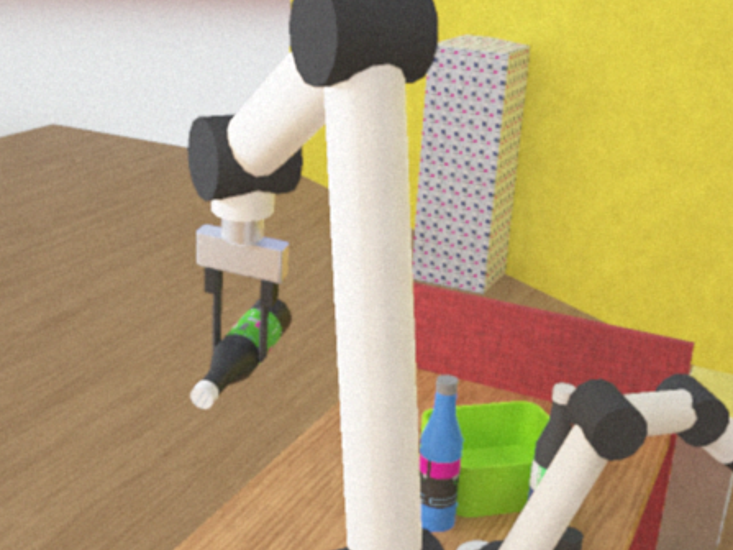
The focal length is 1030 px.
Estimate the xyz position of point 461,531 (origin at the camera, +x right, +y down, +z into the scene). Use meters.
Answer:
(0.139, 0.373, 1.497)

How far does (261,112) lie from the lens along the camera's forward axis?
1110 mm

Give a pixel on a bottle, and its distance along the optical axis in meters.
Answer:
[240, 352], 1.339 meters

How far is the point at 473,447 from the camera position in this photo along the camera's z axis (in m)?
1.716

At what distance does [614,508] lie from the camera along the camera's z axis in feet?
5.178

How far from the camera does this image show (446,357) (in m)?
1.968

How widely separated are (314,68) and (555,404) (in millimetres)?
675

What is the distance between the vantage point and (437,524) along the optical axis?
1.486 meters

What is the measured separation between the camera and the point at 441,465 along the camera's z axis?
145.1cm

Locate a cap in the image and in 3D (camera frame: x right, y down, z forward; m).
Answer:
[569,544], at (0.284, 0.376, 1.437)

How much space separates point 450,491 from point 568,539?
0.177 meters

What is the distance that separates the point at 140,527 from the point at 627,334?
160.2 cm

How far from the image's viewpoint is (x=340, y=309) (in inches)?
40.14

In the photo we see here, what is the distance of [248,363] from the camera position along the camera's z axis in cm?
134.4

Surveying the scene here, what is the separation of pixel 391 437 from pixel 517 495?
580 millimetres

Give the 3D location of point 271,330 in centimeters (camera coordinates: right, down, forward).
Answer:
(-13.0, 7.6, 140.8)
